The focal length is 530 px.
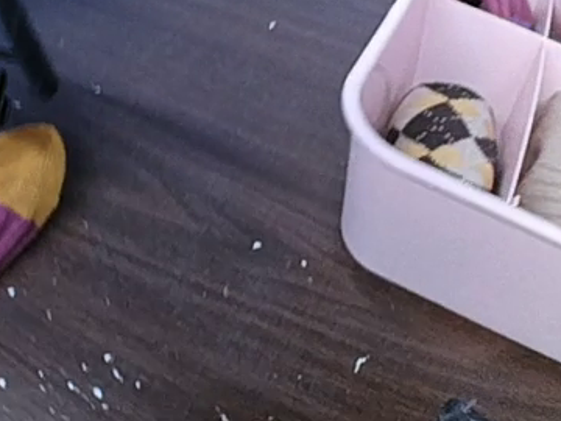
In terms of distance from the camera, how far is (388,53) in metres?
0.18

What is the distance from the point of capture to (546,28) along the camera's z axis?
22.2 centimetres

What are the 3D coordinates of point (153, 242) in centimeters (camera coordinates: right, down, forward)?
(-5.5, 1.4, 22.5)

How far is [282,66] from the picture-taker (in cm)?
28.9

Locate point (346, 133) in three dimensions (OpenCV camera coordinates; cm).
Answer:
(3.4, -3.8, 26.4)

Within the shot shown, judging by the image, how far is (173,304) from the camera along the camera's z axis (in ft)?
0.69

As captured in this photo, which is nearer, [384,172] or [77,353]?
[384,172]

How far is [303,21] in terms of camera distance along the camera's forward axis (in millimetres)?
312

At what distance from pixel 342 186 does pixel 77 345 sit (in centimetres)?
13.7

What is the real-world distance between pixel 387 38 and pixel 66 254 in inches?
6.30

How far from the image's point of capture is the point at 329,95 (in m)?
0.28

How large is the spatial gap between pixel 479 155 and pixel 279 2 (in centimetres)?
18.7

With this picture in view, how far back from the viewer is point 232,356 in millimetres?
201

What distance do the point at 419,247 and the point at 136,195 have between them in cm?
13.0

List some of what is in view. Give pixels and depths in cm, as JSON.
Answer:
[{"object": "pink tray", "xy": [444, 239], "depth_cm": 17.1}, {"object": "table", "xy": [211, 176], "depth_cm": 24.6}]

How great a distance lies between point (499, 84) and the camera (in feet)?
0.76

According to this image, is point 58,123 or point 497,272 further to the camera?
point 58,123

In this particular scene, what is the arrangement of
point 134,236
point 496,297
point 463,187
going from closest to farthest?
point 463,187, point 496,297, point 134,236
